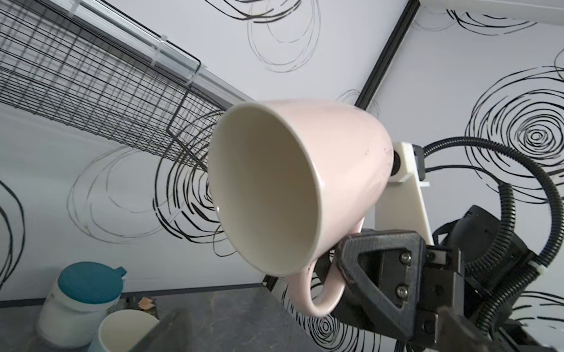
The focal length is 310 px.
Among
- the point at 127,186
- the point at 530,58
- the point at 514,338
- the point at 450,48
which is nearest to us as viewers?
the point at 514,338

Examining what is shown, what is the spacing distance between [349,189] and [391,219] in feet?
0.451

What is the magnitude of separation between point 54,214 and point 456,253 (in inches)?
23.06

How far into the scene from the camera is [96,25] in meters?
0.420

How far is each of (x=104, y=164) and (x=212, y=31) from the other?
0.927 feet

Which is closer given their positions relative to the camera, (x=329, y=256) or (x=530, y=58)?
(x=329, y=256)

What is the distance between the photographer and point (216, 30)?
0.550 m

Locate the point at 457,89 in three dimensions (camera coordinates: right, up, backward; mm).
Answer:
(472, 217, -759)

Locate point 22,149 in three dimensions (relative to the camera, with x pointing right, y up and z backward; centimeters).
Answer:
(-36.5, 3.9, -47.9)

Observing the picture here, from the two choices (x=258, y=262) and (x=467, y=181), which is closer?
(x=258, y=262)

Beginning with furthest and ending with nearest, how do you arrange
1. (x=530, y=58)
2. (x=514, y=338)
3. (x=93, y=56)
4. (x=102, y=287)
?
(x=530, y=58), (x=102, y=287), (x=93, y=56), (x=514, y=338)

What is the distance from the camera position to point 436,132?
0.775 meters

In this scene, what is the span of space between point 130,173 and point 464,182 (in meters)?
0.728

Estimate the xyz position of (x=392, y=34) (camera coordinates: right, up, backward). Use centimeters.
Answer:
(34.6, 41.2, -88.9)

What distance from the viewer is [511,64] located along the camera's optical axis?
685 millimetres

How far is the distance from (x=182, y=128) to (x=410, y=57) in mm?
678

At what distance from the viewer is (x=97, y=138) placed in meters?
0.532

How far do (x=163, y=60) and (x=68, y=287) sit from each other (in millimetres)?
331

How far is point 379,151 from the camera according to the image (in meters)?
0.178

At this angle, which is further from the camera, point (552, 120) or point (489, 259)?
point (552, 120)

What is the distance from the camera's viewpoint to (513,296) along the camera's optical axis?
260 millimetres

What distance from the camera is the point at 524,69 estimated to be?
666 mm

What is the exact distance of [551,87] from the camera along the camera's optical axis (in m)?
0.626
